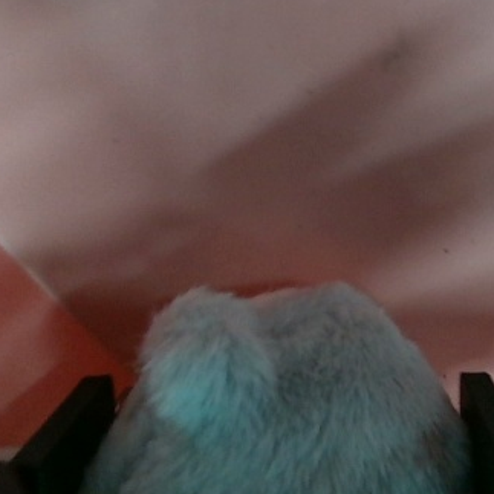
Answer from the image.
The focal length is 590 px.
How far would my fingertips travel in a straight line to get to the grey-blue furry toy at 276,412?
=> 4.3cm
